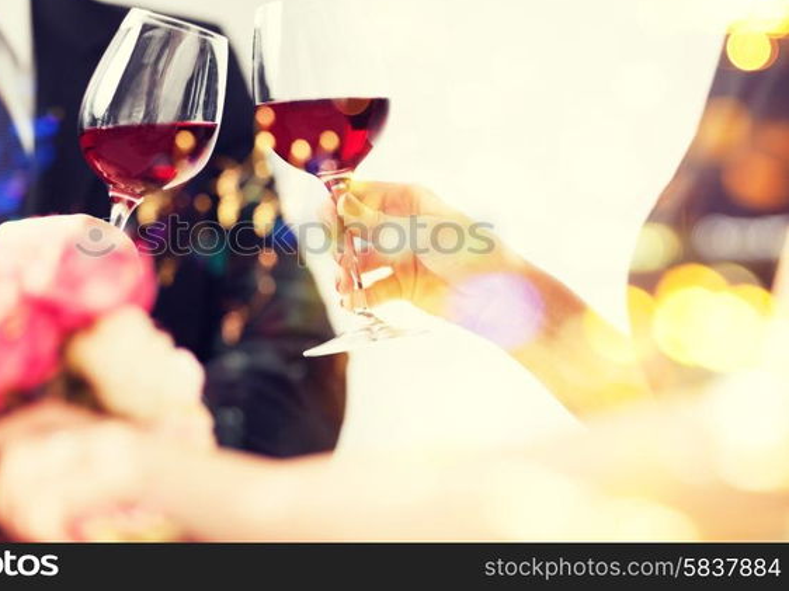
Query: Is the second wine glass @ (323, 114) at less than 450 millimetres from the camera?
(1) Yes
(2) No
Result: 2
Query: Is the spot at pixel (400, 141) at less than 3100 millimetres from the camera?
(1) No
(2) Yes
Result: 2
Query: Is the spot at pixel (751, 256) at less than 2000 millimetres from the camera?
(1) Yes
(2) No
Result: 1
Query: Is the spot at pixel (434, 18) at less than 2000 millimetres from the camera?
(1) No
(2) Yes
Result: 2
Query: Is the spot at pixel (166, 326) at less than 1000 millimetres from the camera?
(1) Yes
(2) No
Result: 2
